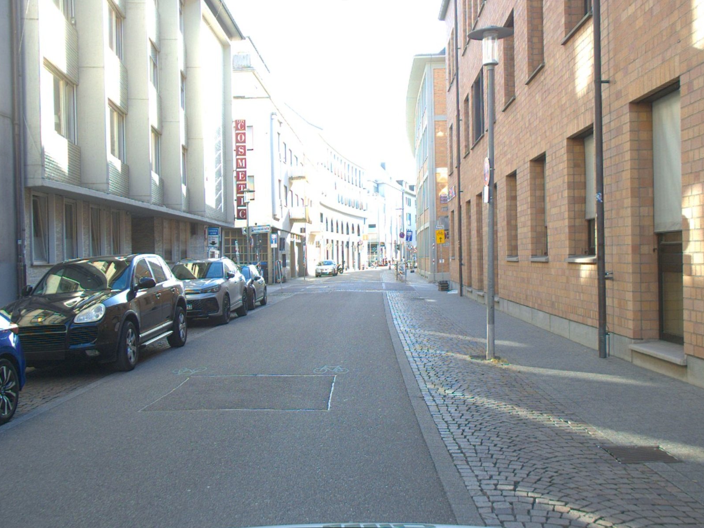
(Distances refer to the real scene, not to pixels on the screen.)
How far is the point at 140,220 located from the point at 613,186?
1771 cm

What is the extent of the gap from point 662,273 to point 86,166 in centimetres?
1364

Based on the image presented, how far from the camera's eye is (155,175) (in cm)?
2273

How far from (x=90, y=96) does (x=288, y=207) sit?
121 ft

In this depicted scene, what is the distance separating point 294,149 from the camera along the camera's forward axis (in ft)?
195

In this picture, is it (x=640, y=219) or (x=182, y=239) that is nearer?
(x=640, y=219)

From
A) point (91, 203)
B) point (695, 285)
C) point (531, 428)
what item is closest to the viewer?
point (531, 428)

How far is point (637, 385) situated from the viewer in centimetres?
842

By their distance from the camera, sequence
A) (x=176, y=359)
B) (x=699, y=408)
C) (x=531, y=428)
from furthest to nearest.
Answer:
1. (x=176, y=359)
2. (x=699, y=408)
3. (x=531, y=428)

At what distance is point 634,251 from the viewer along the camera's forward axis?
9965mm

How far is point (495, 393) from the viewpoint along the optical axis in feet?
27.1

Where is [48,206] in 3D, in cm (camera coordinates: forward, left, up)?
(1579, 680, 122)

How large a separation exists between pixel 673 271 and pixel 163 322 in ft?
26.4

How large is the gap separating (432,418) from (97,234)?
581 inches

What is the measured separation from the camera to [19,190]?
45.3ft

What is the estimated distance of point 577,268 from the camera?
41.4 feet

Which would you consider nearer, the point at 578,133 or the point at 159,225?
the point at 578,133

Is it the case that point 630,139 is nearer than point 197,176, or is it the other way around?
point 630,139

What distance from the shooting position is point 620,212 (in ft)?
34.3

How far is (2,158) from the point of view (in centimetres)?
1333

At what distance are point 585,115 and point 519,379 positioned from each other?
4.97 metres

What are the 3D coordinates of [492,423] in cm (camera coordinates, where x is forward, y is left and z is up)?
(682, -134, -146)

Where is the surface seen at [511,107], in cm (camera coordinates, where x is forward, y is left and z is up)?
(1808, -405, 378)
